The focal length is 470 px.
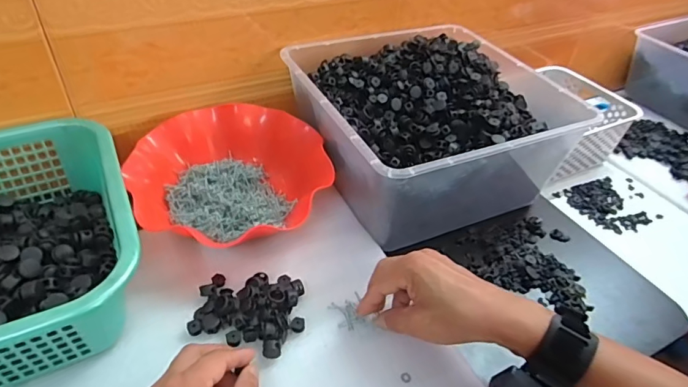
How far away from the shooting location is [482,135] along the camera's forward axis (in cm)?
55.3

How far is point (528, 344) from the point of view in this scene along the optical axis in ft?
1.19

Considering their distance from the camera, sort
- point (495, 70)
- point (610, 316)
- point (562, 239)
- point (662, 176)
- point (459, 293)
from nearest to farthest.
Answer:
point (459, 293), point (610, 316), point (562, 239), point (495, 70), point (662, 176)

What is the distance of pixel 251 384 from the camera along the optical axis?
0.38m

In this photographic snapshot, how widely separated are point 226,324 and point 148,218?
0.14m

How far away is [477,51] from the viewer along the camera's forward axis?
68.0 centimetres

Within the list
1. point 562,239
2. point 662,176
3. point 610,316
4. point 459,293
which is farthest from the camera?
point 662,176

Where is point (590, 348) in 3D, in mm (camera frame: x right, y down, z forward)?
(184, 116, 348)

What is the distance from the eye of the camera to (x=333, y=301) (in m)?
0.48

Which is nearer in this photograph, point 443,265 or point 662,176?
point 443,265

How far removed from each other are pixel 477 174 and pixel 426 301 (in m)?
0.18

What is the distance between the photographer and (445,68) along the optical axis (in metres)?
0.63

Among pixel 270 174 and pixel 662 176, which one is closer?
pixel 270 174

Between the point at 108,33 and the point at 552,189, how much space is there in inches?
28.54

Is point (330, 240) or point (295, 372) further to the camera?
point (330, 240)

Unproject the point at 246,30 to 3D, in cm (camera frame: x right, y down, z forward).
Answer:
(-12.5, -20.8, 59.4)

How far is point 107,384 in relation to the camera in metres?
0.40

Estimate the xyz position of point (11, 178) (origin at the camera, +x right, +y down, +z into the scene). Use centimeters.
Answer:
(-38.3, -1.7, 53.7)

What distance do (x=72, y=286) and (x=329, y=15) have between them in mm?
459

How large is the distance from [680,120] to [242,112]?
97.1 cm

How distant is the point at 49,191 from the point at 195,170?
173 millimetres

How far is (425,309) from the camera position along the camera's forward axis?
0.39 m

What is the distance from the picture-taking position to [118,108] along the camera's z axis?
1.911 feet
